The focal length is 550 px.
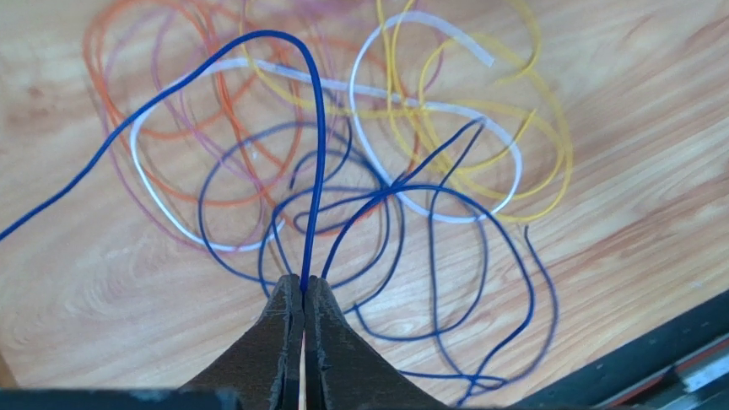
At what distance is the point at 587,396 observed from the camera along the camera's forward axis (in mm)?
361

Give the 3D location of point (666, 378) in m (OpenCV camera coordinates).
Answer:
(0.199, 0.115, 0.380)

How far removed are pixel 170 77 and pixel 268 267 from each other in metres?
0.121

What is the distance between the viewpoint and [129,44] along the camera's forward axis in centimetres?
29.3

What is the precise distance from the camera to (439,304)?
33.4 centimetres

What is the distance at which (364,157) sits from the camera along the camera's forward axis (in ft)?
1.068

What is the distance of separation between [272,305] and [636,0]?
0.359 meters

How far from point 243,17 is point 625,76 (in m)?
0.245

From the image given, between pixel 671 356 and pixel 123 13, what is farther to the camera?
pixel 671 356

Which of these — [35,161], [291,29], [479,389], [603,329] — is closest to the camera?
[35,161]

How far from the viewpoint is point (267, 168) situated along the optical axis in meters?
0.311

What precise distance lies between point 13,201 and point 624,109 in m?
0.371

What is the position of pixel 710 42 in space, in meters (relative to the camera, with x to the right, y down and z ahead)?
(0.228, -0.107, 0.390)

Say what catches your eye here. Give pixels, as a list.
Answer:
- dark blue cable (293, 40)

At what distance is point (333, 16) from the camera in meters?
0.324

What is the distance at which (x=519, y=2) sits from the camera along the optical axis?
355 mm

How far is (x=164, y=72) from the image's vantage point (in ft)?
0.977

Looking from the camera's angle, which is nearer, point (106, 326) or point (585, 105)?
point (106, 326)
